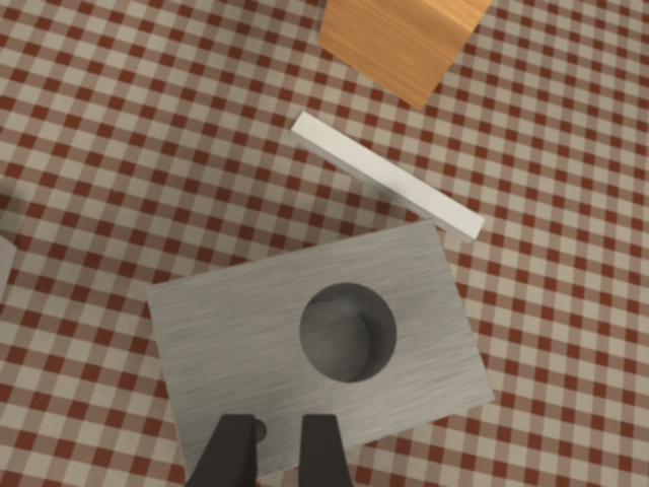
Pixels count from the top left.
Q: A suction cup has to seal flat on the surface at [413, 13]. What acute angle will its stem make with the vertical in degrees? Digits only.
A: 90
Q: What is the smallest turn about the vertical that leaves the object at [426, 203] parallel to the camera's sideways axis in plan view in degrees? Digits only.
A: 29
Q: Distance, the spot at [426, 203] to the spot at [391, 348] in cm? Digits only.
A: 7.9
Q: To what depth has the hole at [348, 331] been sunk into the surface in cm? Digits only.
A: 3.4
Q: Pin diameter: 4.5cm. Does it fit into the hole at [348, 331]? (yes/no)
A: No.
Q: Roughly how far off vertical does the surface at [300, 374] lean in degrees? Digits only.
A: 90
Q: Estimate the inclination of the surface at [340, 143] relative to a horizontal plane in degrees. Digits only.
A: 0
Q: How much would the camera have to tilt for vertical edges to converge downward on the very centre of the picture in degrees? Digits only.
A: 19
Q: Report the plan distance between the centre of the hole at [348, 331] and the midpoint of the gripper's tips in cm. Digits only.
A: 3.8
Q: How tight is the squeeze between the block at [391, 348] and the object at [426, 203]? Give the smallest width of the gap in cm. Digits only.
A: 2.2
